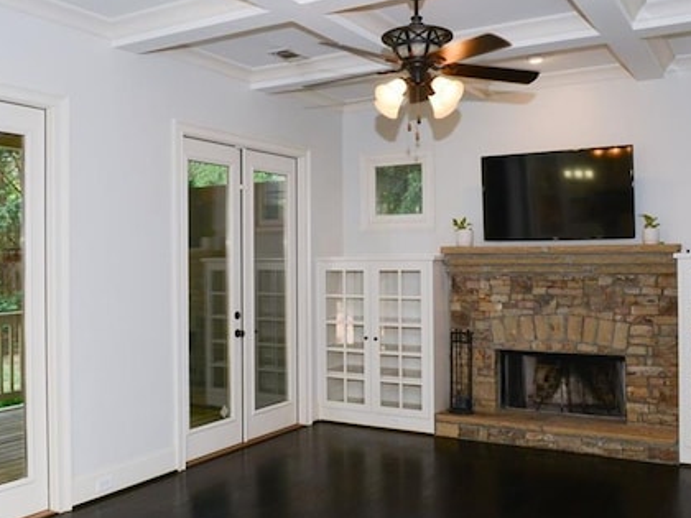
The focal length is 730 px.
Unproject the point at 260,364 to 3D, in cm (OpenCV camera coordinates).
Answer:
(-72, 89, 622)

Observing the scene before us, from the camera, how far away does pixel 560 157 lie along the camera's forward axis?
5862mm

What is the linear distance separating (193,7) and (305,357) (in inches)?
133

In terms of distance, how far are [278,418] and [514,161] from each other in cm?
297

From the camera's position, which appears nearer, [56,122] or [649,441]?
[56,122]

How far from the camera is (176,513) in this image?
14.4ft

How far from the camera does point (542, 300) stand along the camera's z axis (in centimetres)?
606

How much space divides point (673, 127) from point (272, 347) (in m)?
3.73

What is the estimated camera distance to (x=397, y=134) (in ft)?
22.5

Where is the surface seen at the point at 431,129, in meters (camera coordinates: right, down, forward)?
(0.79, -1.19, 6.65)

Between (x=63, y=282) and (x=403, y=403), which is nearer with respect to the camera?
(x=63, y=282)

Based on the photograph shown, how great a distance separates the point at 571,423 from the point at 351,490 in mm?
2042

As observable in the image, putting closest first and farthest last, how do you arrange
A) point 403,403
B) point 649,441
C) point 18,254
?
1. point 18,254
2. point 649,441
3. point 403,403

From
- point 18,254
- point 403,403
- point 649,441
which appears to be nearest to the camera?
point 18,254

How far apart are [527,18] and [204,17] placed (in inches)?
79.6

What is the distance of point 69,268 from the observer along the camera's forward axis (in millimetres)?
4443

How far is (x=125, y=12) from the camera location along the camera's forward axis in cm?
446

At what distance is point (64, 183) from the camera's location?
14.5 ft

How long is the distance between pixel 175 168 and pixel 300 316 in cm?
200

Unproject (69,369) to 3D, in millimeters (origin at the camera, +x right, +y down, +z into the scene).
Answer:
(-1655, 661, 4442)

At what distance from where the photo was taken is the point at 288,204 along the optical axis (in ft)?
21.5

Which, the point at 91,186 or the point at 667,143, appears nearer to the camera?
the point at 91,186

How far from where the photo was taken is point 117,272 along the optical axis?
4.79 m
